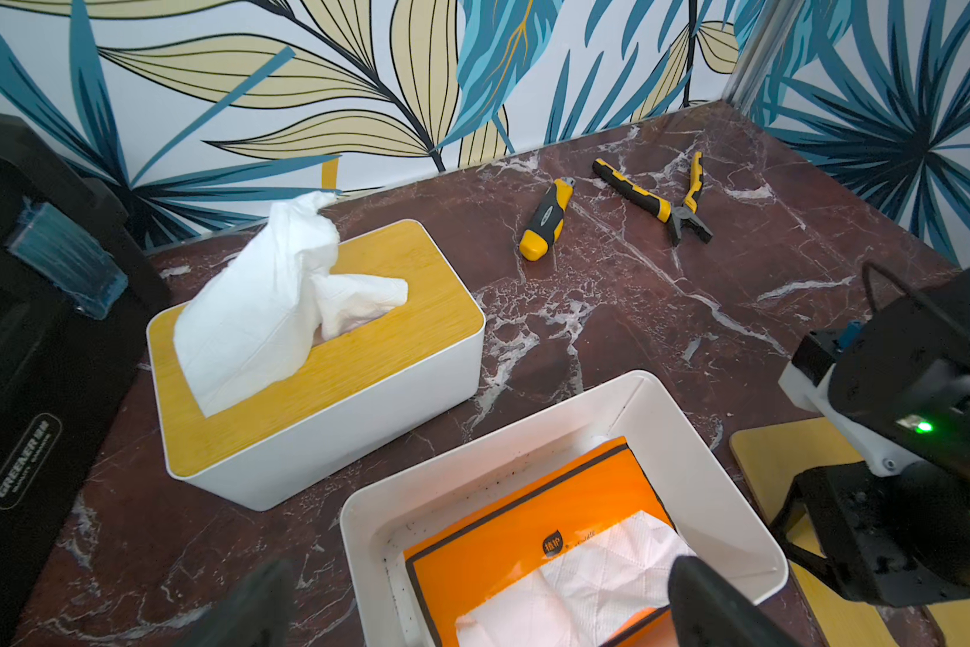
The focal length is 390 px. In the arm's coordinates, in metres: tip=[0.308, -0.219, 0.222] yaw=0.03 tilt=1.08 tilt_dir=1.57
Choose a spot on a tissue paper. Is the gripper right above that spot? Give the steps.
Tissue paper: at (531, 567)
Where the gripper would land: (466, 611)
Error right in the image ≈ 0.035 m
Error up in the image ≈ 0.019 m
Image right, in the arm's axes = (cos(yaw), sin(yaw)) = (cos(0.03), sin(0.03)) = (1.000, 0.030)
Image up, in the arm's axes = (-sin(yaw), cos(yaw)) = (-0.030, 1.000)
Move = error right × image right + error up × image up = 0.035 × (1.000, 0.030) + 0.019 × (-0.030, 1.000) = (0.034, 0.020) m
New position = tip + move = (0.308, -0.219) + (0.034, 0.020) = (0.342, -0.199) m
Length of the move = √(0.034² + 0.020²) = 0.039 m
Lined up (within 0.02 m)? 0.039 ≥ 0.02, so no
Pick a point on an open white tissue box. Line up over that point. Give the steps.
Open white tissue box: at (355, 549)
Where the gripper would land: (466, 611)
Error right in the image ≈ -0.062 m
Error up in the image ≈ 0.028 m
Image right, in the arm's axes = (cos(yaw), sin(yaw)) = (cos(0.03), sin(0.03)) = (1.000, 0.030)
Image up, in the arm's axes = (-sin(yaw), cos(yaw)) = (-0.030, 1.000)
Move = error right × image right + error up × image up = -0.062 × (1.000, 0.030) + 0.028 × (-0.030, 1.000) = (-0.063, 0.026) m
New position = tip + move = (0.308, -0.219) + (-0.063, 0.026) = (0.245, -0.193) m
Length of the move = √((-0.063)² + 0.026²) = 0.068 m
Lined up to begin with (within 0.02 m)? 0.068 ≥ 0.02, so no
